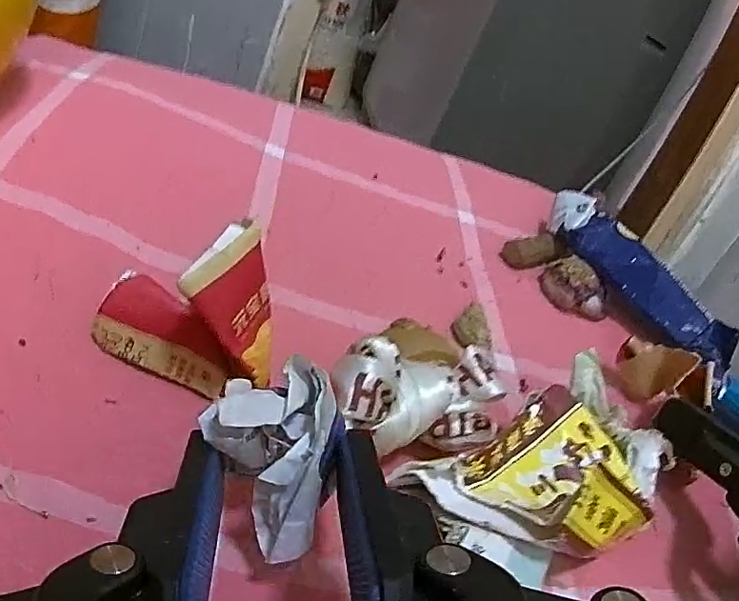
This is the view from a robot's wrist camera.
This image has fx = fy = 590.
Q1. Estimate depth: the crumpled white-and-blue wrapper seen at (285, 444). [inches] Tell me briefly.
A1. Its depth is about 4.6 inches.

Q2. How far off is the silver-white wrapper seen at (405, 395) from whoever took this picture? [inches] Tell me briefly.
A2. The depth is 6.1 inches.

Q3. Distance from the crumpled white-and-blue wrapper seen at (285, 444) to the silver-white wrapper seen at (405, 395)? [inches] Tell me briefly.
A3. Estimated: 1.9 inches.

Q4. Quick one: depth of the surface at (598, 57)? [inches] Tell me briefly.
A4. It's about 42.3 inches away.

Q5. Give me the depth of the surface at (381, 418). [inches] Tell me briefly.
A5. Estimated at 5.8 inches.

Q6. Along the viewing direction, how far away is the surface at (365, 394)? [inches] Tell me briefly.
A6. 5.7 inches, roughly.

